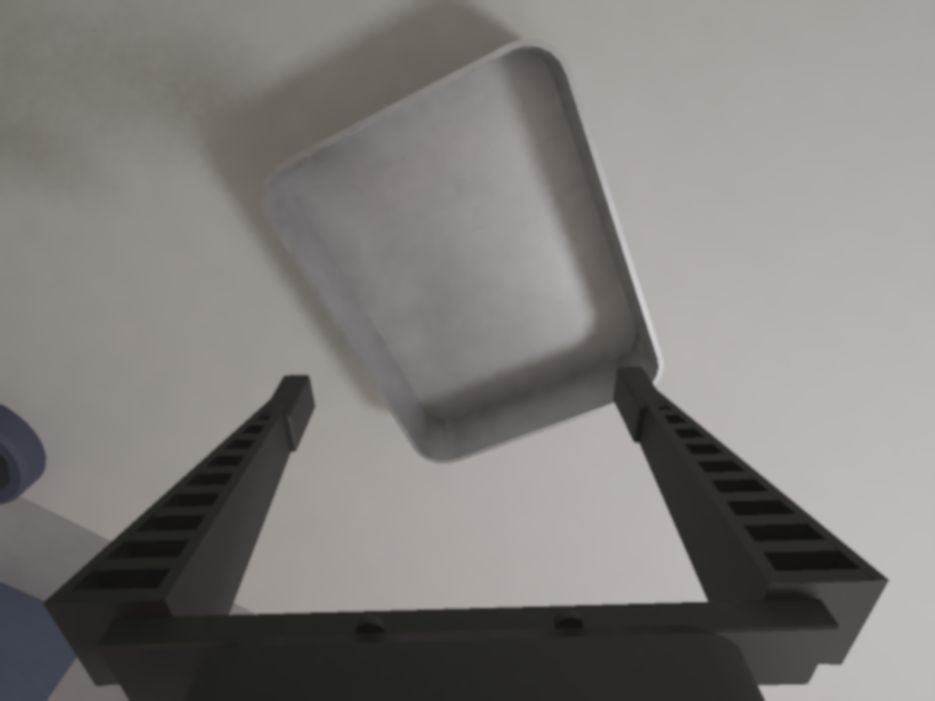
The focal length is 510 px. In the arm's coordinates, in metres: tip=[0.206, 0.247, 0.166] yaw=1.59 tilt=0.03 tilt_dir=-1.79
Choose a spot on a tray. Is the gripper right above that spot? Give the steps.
Tray: pixel (472, 254)
Where the gripper would land: (467, 262)
Gap right in the picture ≈ 0.003 m
Gap up in the picture ≈ 0.004 m
Picture right, in the arm's axes = (cos(yaw), sin(yaw)) = (cos(1.59), sin(1.59)) = (-0.019, 1.000)
Picture up, in the arm's axes = (-sin(yaw), cos(yaw)) = (-1.000, -0.019)
Move = gap right × picture right + gap up × picture up = 0.003 × (-0.019, 1.000) + 0.004 × (-1.000, -0.019) = (-0.004, 0.003) m
New position = tip + move = (0.206, 0.247) + (-0.004, 0.003) = (0.202, 0.250) m
Distance to move = √((-0.004)² + 0.003²) = 0.005 m
Lined up (within 0.02 m)? 0.005 < 0.02, so yes
